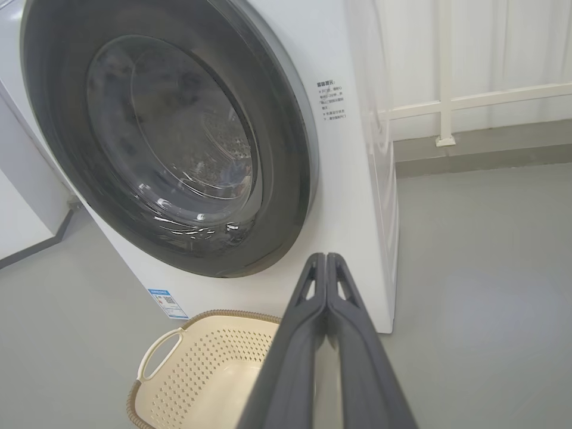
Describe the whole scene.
A white front-loading washing machine with a dark round door stands on a grey floor, with a cream laundry basket in front of it. A dark gripper reaches in from the bottom of the view, partly covering the basket. A white railing and a pale wall are in the background on the right.

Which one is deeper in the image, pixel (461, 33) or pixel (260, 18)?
pixel (461, 33)

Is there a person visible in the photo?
No, nobody is visible.

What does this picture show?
It shows a gripper in front of a white washing machine, with a cream perforated basket on the grey floor.

